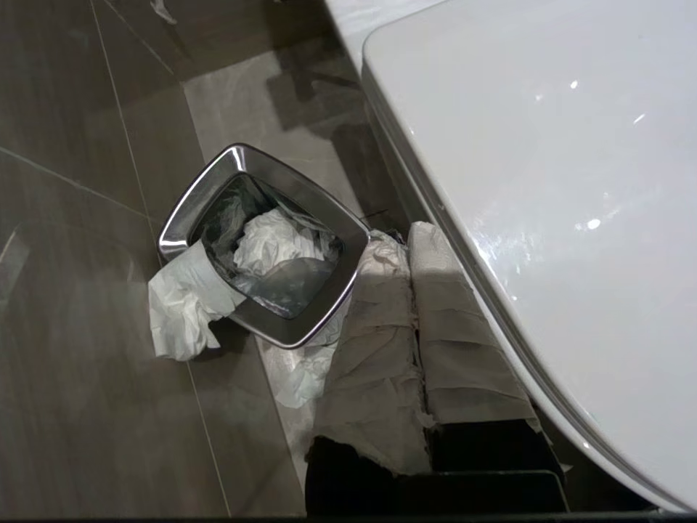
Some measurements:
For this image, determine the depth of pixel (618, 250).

14.3 inches

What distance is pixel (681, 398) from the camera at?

13.6 inches

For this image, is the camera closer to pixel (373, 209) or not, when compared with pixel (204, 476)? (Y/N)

N

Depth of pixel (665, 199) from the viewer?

14.4 inches

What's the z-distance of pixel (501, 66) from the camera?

16.1 inches

